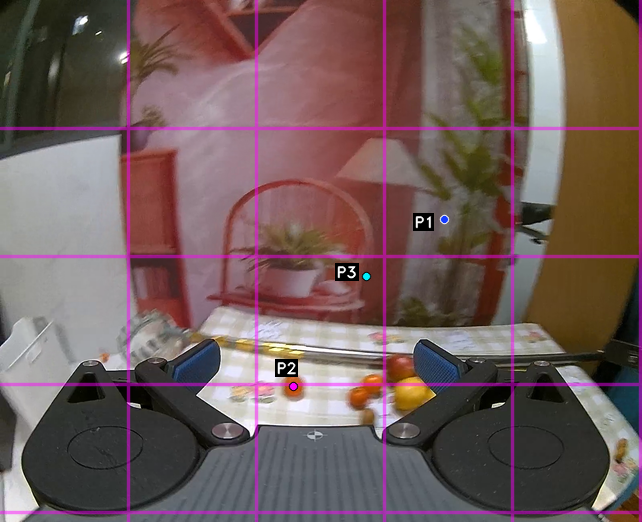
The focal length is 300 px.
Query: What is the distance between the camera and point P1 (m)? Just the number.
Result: 0.808
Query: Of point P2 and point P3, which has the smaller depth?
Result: point P2
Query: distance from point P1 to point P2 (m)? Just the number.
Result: 0.630
